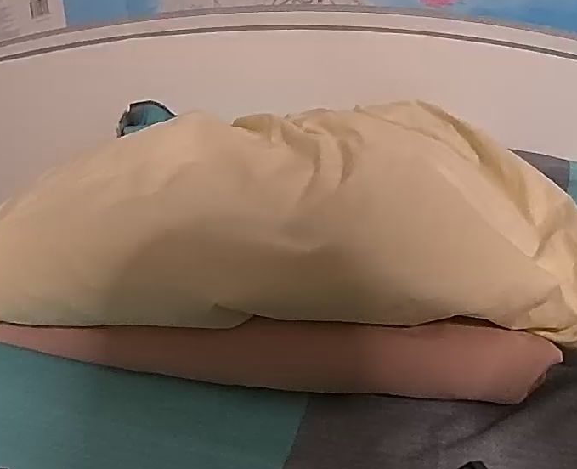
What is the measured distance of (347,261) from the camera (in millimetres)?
204

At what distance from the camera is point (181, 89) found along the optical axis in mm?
456

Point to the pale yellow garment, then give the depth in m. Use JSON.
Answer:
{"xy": [276, 240], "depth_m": 0.209}

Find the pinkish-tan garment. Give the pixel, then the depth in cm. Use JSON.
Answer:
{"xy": [319, 355], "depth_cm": 21.5}

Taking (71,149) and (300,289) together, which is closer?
(300,289)

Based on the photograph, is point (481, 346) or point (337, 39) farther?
point (337, 39)

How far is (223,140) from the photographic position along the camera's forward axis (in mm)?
303

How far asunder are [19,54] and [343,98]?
1.087 feet

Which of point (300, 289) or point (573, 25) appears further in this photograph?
point (573, 25)

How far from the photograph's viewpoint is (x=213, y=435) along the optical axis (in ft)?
0.693

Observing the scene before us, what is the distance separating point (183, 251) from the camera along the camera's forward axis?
214 millimetres

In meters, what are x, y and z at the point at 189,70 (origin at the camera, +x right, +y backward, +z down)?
(-0.084, -0.445, -0.149)

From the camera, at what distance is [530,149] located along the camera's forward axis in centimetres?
39.7

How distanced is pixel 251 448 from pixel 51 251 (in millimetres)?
137

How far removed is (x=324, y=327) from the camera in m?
0.216

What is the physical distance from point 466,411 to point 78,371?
0.628 feet

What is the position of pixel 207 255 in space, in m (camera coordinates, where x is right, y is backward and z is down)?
(-0.033, -0.211, 0.008)

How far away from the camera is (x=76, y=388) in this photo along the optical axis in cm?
23.5

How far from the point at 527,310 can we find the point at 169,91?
366 millimetres
